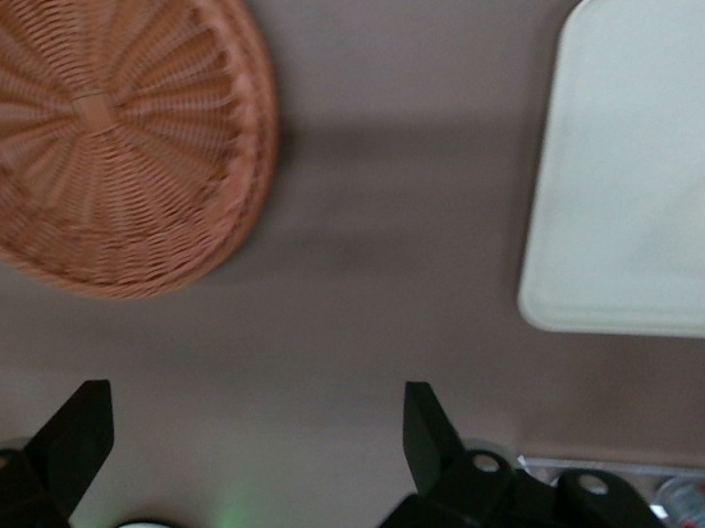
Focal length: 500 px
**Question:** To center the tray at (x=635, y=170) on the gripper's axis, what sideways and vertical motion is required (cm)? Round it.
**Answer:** Right: 27 centimetres and up: 6 centimetres.

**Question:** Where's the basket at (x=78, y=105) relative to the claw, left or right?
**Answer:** Left.

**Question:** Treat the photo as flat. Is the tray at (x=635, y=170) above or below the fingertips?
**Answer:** Above.

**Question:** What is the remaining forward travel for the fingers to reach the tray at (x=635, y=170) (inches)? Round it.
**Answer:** 9 inches.

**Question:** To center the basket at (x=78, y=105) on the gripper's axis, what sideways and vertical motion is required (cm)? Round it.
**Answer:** Left: 16 centimetres and up: 11 centimetres.

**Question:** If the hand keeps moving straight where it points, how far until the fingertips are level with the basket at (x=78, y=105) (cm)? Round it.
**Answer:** 25 centimetres.

